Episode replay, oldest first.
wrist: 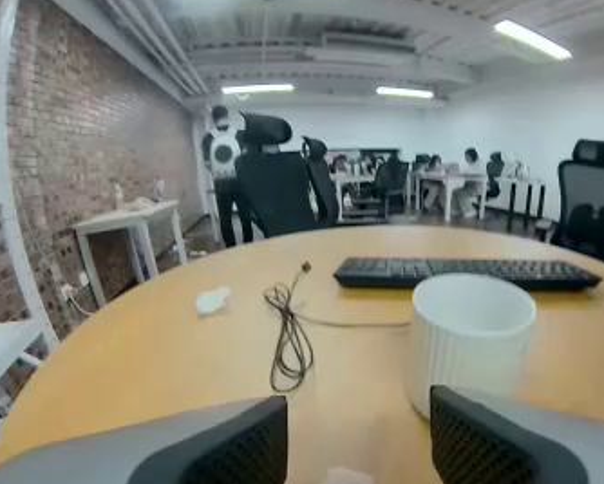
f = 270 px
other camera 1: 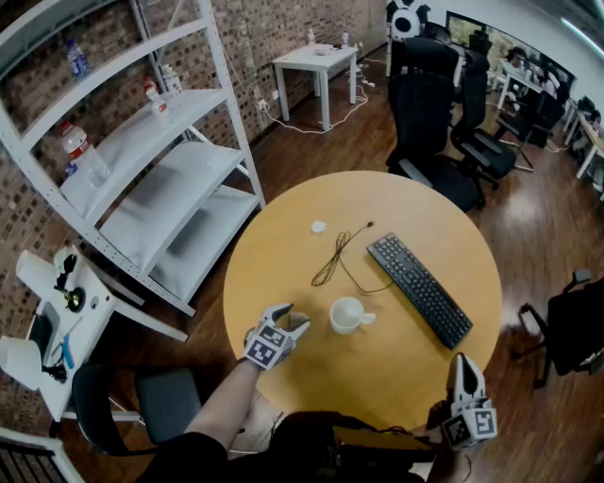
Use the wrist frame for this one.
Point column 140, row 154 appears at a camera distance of 9.3 feet.
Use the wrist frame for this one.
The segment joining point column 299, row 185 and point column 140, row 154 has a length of 7.7 feet.
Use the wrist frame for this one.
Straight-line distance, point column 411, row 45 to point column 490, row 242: 12.9 feet.
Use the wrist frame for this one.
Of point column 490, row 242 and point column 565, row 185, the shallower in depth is point column 490, row 242.
